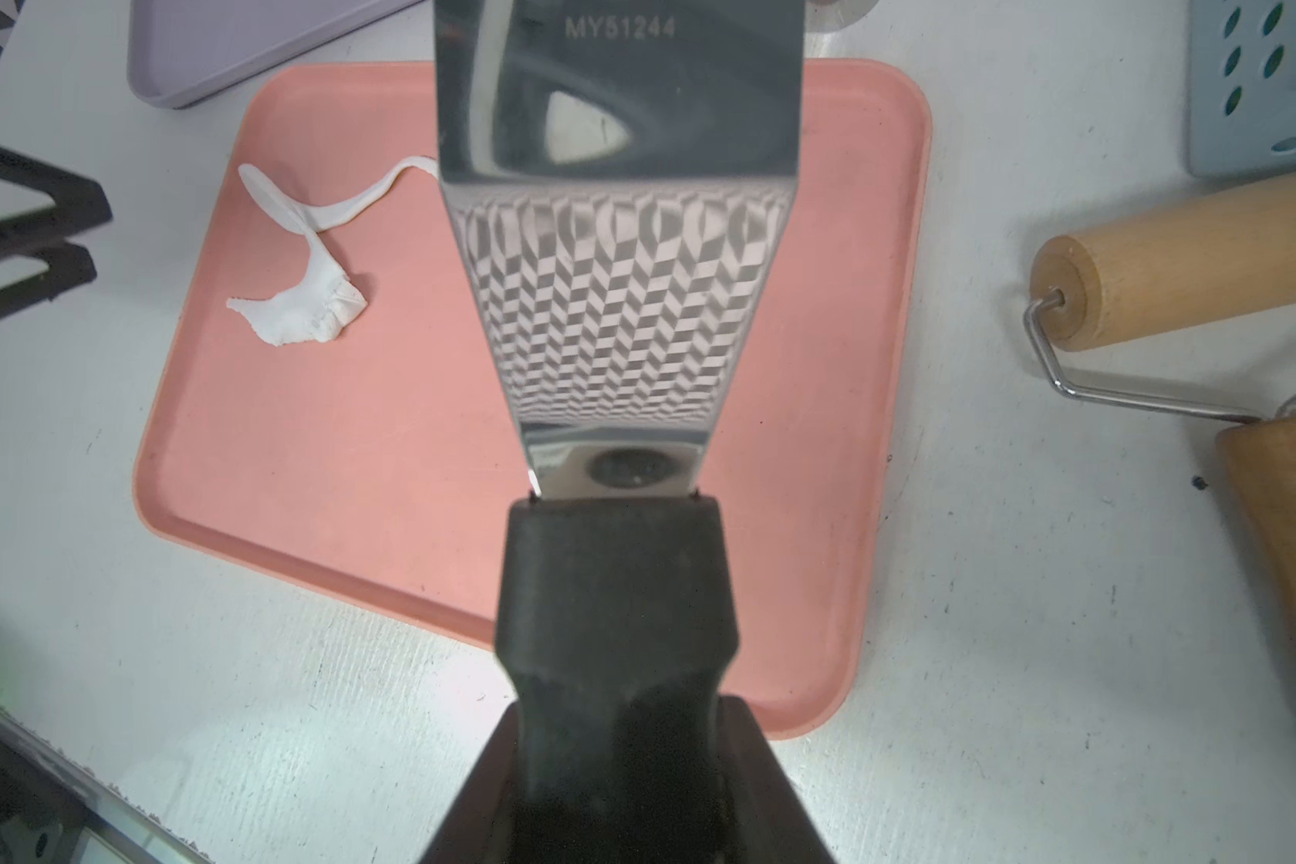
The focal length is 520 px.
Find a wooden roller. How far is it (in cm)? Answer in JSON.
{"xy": [1190, 264], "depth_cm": 16.0}
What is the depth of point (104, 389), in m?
0.32
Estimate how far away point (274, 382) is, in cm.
28.7
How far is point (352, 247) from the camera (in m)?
0.29
